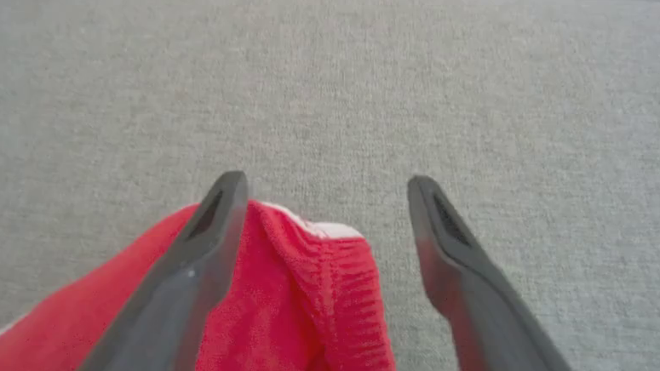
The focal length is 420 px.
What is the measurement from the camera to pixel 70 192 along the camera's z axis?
0.516ft

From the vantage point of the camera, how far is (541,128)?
17.7 cm

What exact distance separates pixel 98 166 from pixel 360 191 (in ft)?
0.340

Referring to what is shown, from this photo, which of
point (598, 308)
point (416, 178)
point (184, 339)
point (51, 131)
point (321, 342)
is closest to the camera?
point (184, 339)

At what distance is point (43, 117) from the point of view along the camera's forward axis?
0.172 meters

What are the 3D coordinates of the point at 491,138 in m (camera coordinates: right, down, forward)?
(0.066, -0.020, 0.174)

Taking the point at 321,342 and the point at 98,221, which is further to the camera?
the point at 98,221

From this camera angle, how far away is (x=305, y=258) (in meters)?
0.117

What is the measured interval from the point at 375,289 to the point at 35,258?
121 mm

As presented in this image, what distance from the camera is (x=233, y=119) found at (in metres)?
0.174

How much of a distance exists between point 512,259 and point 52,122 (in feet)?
0.623

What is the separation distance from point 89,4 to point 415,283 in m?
0.212

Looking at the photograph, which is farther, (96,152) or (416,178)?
(96,152)

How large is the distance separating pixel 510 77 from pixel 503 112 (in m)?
0.022

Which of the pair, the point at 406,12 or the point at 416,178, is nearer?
the point at 416,178

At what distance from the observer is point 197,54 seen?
0.191 m

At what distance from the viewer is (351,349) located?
4.50 inches

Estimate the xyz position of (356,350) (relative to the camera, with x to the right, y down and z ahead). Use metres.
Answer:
(0.007, 0.043, 0.114)

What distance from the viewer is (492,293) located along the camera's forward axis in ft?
0.254

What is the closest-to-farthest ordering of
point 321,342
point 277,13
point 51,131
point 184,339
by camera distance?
point 184,339, point 321,342, point 51,131, point 277,13

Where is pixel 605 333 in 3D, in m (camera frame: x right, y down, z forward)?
(0.090, 0.048, 0.144)

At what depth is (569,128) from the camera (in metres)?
0.178

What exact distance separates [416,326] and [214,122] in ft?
0.357
